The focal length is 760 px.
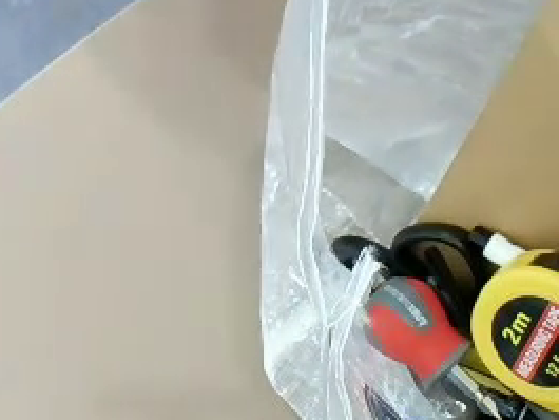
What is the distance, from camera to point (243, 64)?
39.9cm

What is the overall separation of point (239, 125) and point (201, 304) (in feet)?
0.31

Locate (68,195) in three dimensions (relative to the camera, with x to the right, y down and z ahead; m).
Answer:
(-0.110, -0.010, 0.390)

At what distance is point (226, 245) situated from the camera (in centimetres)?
37.6

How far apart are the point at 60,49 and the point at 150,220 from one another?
1.20 m

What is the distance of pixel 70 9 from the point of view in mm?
1501

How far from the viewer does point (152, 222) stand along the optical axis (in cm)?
38.3

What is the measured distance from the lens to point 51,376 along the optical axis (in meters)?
0.37

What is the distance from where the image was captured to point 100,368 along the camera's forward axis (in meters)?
0.37

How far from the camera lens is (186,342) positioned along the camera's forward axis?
0.37 metres

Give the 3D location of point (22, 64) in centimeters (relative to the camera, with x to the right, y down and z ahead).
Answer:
(-52.1, -30.8, 148.3)

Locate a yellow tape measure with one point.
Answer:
(557, 328)

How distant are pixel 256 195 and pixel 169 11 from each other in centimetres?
11.7

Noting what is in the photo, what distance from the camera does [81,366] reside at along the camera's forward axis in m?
0.37

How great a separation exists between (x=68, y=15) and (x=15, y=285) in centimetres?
123.5
